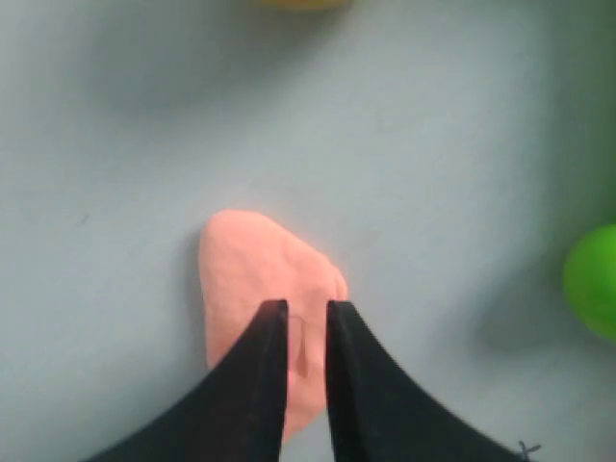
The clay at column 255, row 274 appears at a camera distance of 143 mm.
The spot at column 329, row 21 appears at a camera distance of 136 mm.
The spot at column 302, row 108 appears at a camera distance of 141 mm.
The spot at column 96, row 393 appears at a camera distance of 168 mm.
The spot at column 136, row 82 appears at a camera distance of 146 mm.
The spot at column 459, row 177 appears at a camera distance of 140 mm.
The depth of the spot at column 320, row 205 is 147 mm.
